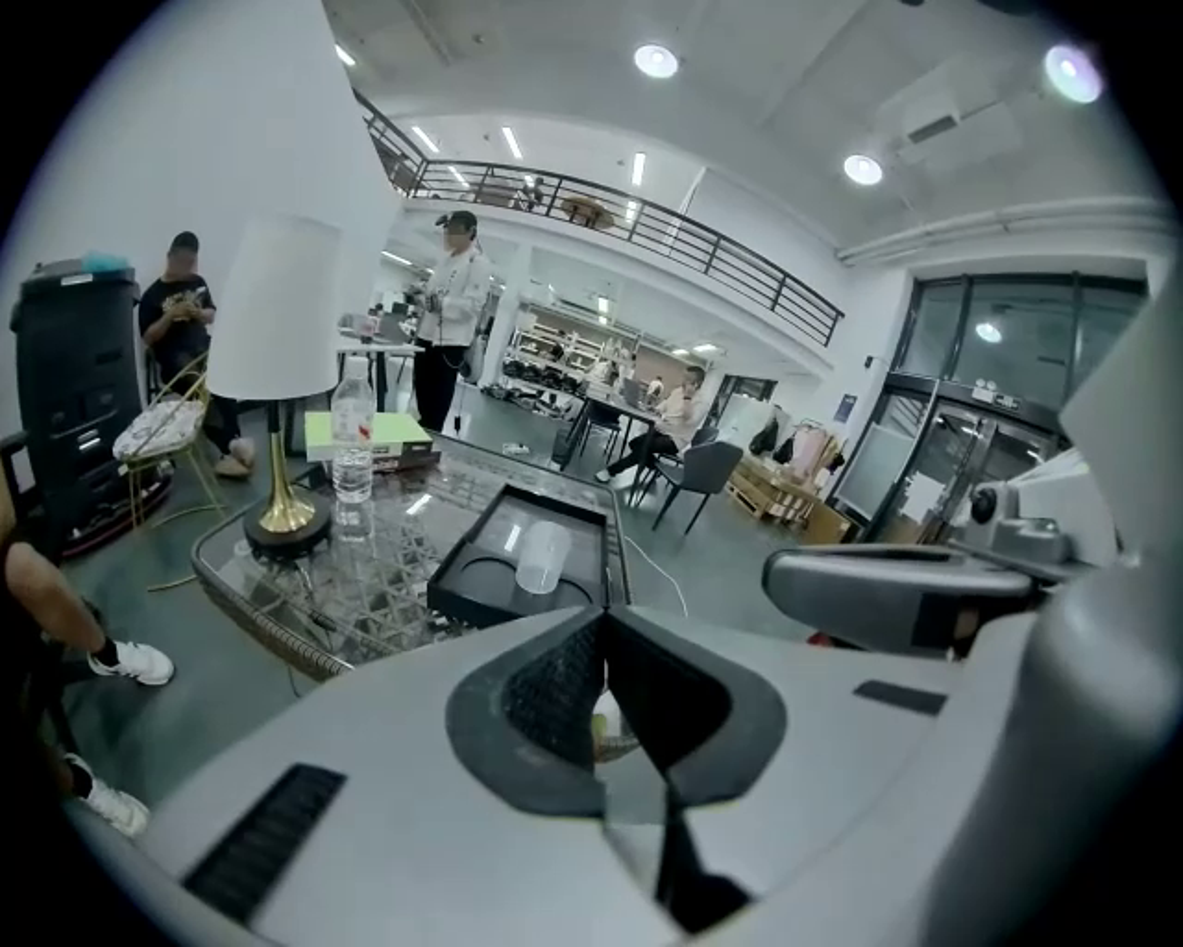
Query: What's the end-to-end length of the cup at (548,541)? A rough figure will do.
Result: around 9 centimetres
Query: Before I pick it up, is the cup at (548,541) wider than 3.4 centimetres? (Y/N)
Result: Y
